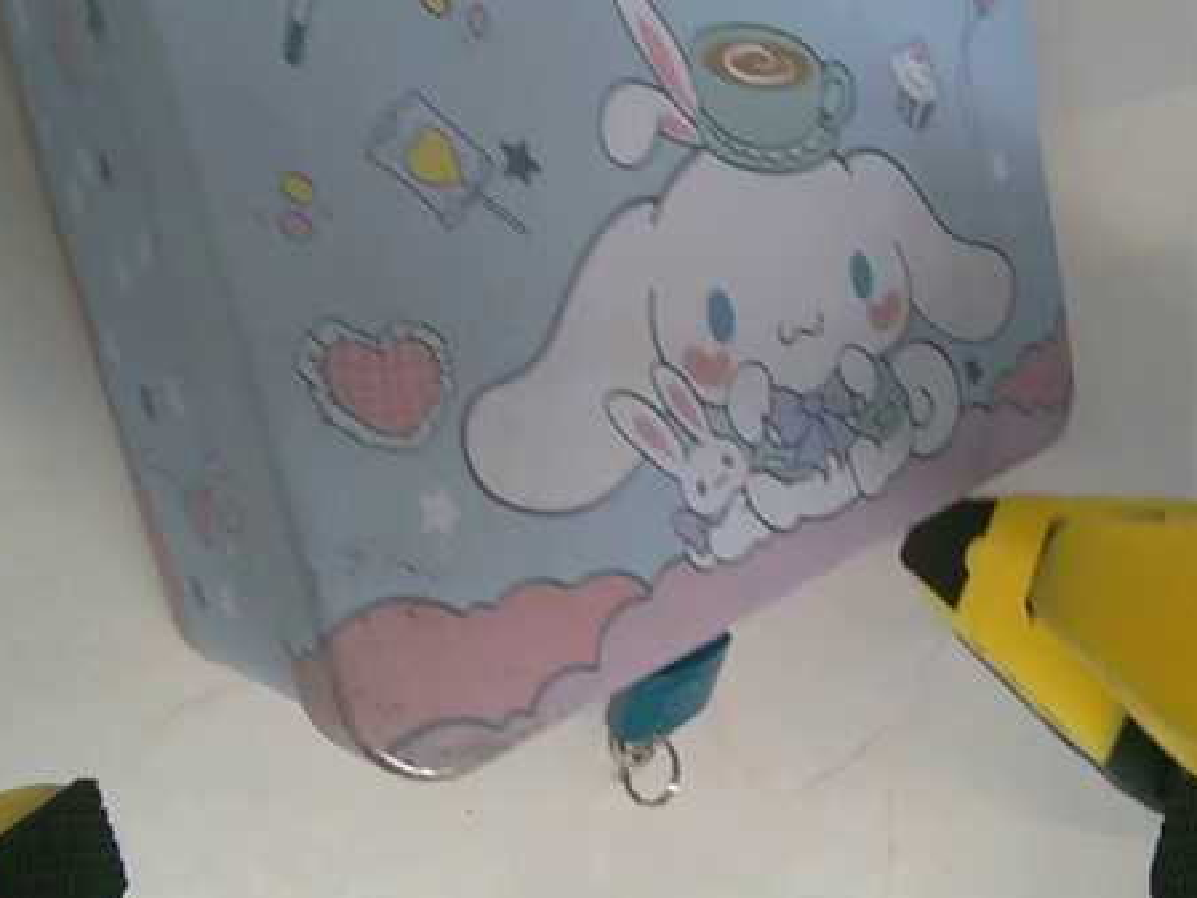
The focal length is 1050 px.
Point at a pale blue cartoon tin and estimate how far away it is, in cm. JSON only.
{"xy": [555, 209], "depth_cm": 13.9}
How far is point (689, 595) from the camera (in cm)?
15.3
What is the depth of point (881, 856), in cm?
29.9
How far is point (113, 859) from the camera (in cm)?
9.5
